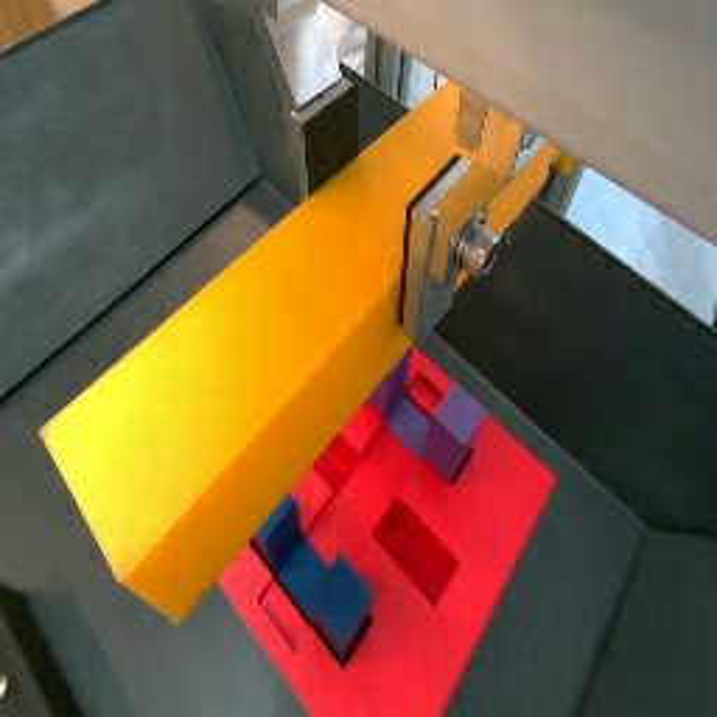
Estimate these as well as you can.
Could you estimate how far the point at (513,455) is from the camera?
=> The camera is 37.5 cm from the point at (513,455).
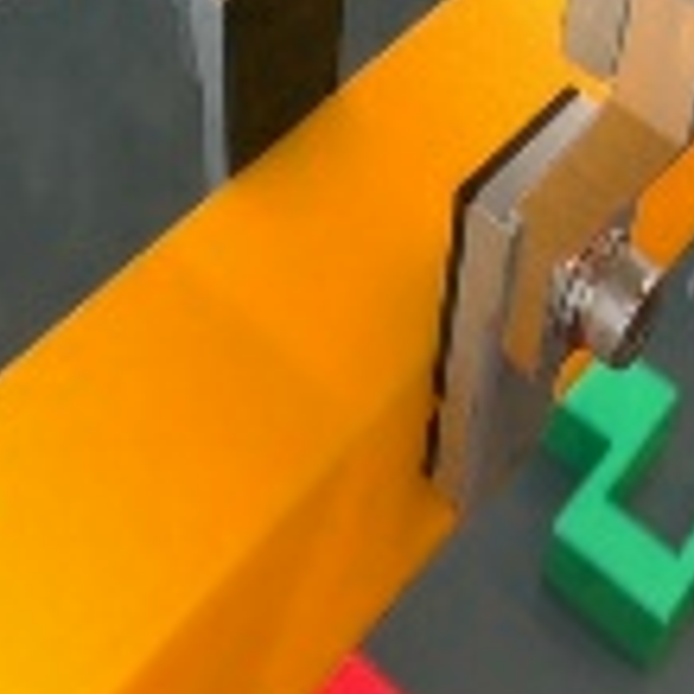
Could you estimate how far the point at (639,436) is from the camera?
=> The camera is 50.0 cm from the point at (639,436).
